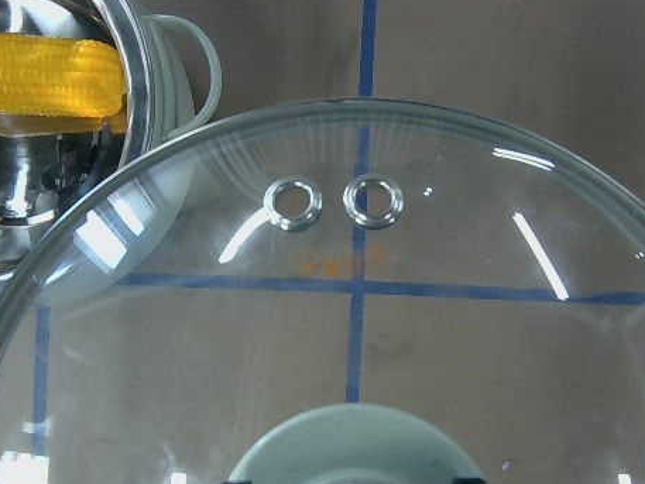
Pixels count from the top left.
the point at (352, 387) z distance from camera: 0.487 metres
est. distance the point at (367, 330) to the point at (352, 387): 0.044 metres
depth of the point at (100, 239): 0.209 metres
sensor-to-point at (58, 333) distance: 0.208 metres
